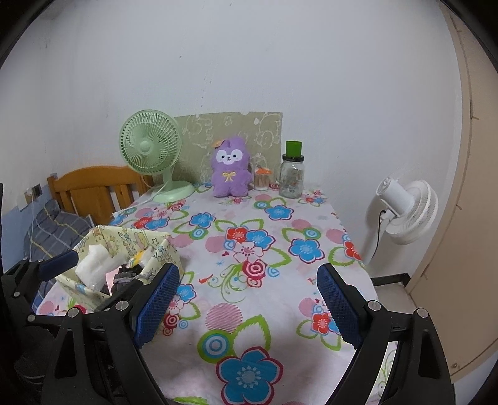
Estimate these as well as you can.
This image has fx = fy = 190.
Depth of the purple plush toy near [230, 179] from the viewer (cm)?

about 62.8 cm

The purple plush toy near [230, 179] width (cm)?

about 12.6 cm

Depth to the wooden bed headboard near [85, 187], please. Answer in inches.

about 31.0 in

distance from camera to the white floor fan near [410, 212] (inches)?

about 21.1 in

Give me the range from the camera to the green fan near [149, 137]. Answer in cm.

about 48.3 cm

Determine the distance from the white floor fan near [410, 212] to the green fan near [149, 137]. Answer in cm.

about 94.1 cm

